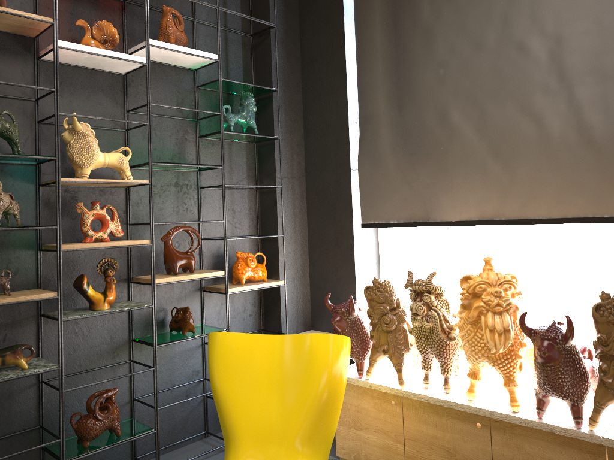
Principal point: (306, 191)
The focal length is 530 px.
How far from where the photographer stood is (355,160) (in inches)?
145

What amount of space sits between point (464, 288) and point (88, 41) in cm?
229

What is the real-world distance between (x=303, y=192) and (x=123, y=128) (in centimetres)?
137

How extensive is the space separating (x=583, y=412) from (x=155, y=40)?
109 inches

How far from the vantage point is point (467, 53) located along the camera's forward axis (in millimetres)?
3040

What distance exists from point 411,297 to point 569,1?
66.4 inches

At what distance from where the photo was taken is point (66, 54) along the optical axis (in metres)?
2.76

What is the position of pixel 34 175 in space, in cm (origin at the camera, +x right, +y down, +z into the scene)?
(-142, -8, 276)

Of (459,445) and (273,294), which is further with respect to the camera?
(273,294)

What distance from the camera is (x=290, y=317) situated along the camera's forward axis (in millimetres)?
3748

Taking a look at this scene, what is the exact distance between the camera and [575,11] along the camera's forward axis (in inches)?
104

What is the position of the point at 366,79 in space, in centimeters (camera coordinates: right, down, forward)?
(40, -75, 357)

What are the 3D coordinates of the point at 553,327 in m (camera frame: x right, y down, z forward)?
(0.98, 0.54, 2.10)

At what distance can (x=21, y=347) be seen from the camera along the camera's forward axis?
98.7 inches

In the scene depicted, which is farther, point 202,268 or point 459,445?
point 202,268

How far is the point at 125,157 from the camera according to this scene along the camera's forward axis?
290cm

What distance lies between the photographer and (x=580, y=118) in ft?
8.60

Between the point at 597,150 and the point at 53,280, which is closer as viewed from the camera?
the point at 597,150

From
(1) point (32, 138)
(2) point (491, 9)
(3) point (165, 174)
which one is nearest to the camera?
(1) point (32, 138)

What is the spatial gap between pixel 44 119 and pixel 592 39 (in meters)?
2.78

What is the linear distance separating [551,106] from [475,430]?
1624 millimetres

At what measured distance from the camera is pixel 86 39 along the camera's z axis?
285 centimetres

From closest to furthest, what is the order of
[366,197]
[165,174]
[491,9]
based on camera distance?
[491,9]
[165,174]
[366,197]
